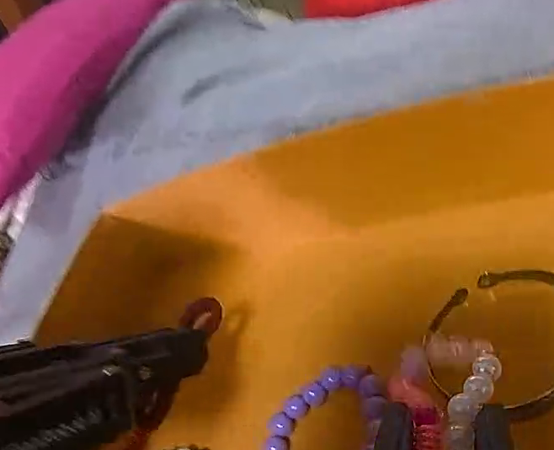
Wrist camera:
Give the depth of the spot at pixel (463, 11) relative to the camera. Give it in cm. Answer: That's 41.9 centimeters.
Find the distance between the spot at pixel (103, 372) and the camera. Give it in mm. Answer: Maybe 146 millimeters.
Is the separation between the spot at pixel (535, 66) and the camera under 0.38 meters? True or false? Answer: True
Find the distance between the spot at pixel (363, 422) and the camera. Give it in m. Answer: That's 0.177 meters.
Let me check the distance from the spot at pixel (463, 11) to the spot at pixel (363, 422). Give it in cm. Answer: 38.3 centimeters or so.
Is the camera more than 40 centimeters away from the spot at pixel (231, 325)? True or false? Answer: False
